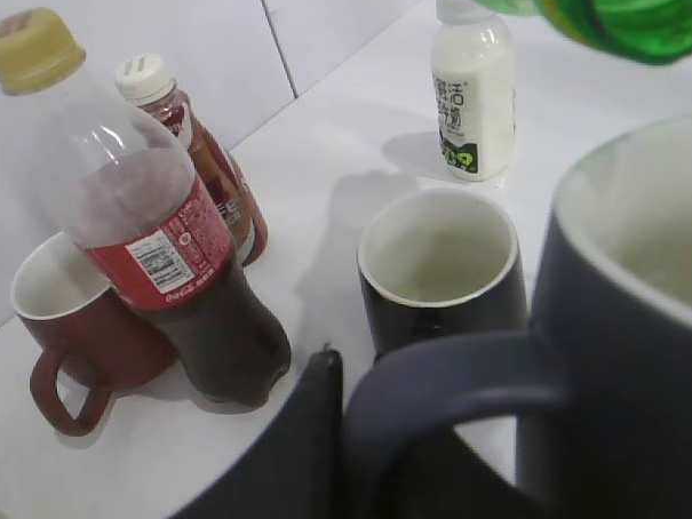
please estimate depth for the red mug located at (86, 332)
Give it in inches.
Approx. 12.7in.
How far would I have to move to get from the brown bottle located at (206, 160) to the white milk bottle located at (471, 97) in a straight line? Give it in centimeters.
Approx. 18.8cm.
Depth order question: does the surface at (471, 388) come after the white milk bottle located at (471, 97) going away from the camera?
No.
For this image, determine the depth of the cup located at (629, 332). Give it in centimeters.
Approx. 7.1cm.
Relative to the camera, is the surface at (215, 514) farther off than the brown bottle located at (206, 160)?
No.
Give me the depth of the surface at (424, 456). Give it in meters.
Approx. 0.077m.
